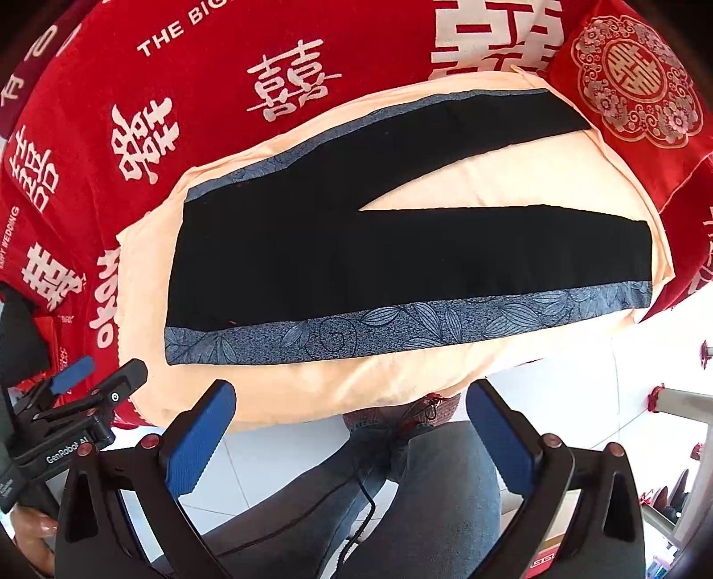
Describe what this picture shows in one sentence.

A pair of black trousers with patterned trim lies flat on a peach cloth over a red fabric with white Chinese characters, with gripper jaws and a person's legs in jeans visible below.

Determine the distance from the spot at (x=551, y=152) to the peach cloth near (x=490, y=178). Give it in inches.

5.9

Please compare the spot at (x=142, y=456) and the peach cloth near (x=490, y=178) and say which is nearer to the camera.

spot at (x=142, y=456)

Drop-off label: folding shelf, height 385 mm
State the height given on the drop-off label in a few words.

385 mm

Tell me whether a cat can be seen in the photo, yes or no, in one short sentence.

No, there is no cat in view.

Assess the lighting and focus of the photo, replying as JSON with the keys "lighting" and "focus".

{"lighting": "bright, with the floor looking washed out", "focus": "mostly sharp"}

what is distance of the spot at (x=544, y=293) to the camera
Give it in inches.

11.7

